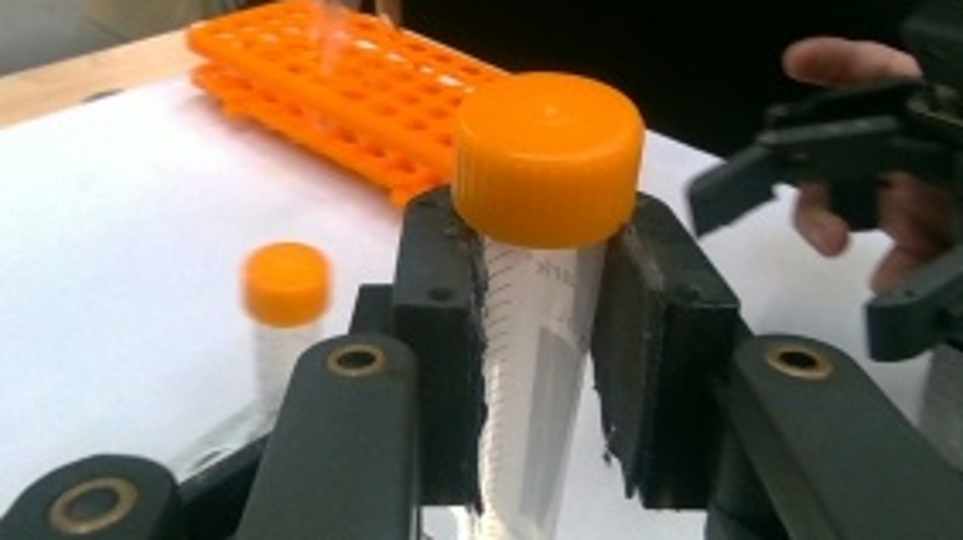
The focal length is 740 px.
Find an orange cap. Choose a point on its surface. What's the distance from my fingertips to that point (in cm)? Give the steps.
Where the fingertips would meet: at (519, 248), depth ≈ 11.2 cm
Orange cap: at (548, 124), depth ≈ 8.3 cm
Ahead = object depth − fingertip depth = 8.3 − 11.2 = -2.9 cm
Right of the fingertips ≈ 0.1 cm
Down from the fingertips ≈ -1.4 cm
Total distance = √(ahead² + right² + down²) = √((-2.9)² + 0.1² + (-1.4)²) = 3.2 cm
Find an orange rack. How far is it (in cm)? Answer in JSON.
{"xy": [360, 100], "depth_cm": 42.7}
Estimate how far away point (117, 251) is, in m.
0.365
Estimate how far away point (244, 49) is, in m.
0.465
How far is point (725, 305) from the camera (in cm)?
7.3
